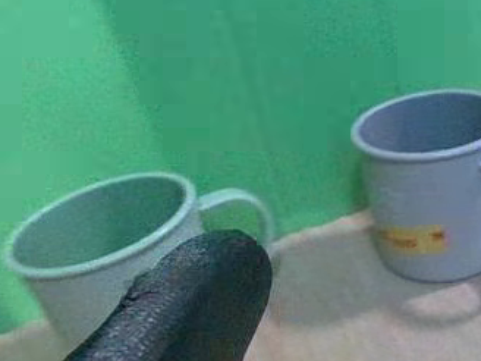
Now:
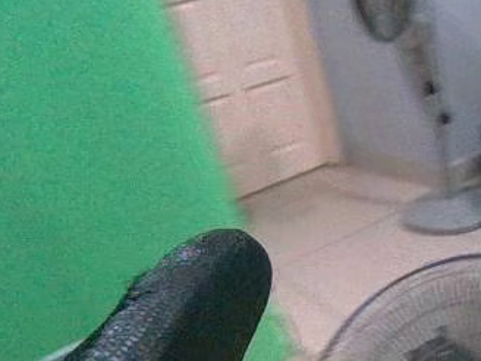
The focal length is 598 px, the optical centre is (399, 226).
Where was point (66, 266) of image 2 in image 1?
[343, 22]
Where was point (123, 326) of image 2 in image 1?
on the gripper
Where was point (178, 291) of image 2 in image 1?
on the gripper
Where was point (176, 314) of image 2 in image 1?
on the gripper
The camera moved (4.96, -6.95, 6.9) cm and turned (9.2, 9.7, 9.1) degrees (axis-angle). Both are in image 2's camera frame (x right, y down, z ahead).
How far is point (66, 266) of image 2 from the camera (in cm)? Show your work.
In image 1: (343, 22)
Lens distortion: small
Corrected for the turn = (343, 22) rotated by (-9.2, -9.7, -9.1) degrees = (218, 138)
Disparity in x = 218 - 66 = 152 px
Pixels from centre = 218 - 399 = -181 px
Depth = (focal length * move right - pixels from centre * move ahead) / disparity = (598 * 4.96 - (-181) * 6.9) / 152 = (2966.08 - (-1248.9)) / 152 = 4214.98 / 152 = 27.7 cm
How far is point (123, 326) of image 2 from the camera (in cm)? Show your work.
In image 1: it moves with the camera, so can't triangulate
Depth by eye ≈ 6.7 cm
